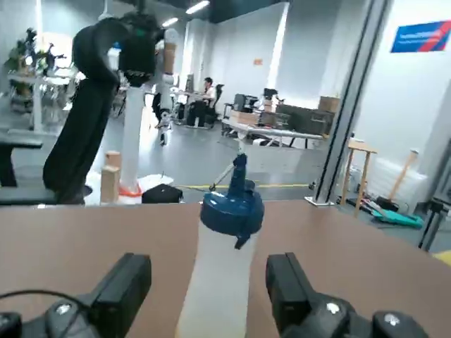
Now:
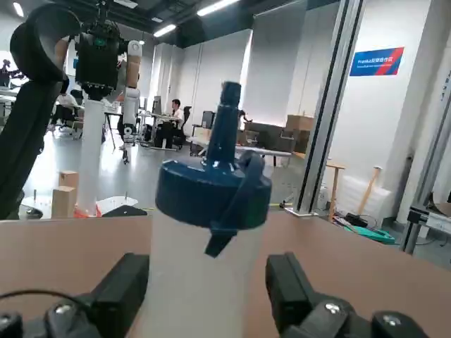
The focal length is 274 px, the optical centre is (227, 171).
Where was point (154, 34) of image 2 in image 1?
[187, 11]
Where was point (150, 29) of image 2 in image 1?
[183, 6]
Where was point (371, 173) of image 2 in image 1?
[407, 156]
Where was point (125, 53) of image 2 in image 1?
[161, 41]
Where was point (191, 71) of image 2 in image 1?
[223, 48]
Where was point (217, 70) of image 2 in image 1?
[250, 48]
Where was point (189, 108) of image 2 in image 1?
[222, 86]
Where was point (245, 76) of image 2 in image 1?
[279, 54]
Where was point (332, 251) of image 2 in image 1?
[339, 238]
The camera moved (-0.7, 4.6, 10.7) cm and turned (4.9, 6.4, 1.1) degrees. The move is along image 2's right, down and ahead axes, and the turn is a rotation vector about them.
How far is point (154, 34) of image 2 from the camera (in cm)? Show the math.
In image 1: (187, 11)
Lens distortion: small
Without the rotation = (187, 11) rotated by (-4.9, -6.4, -1.1) degrees = (155, 39)
Parallax in y = 39 - 34 = 5 px, too small to triangulate
Depth by eye ~ 618.7 cm
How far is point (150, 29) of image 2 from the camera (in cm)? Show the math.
In image 1: (183, 6)
Lens distortion: small
Without the rotation = (183, 6) rotated by (-4.9, -6.4, -1.1) degrees = (151, 34)
Parallax in y = 34 - 29 = 5 px, too small to triangulate
Depth by eye ~ 648.1 cm
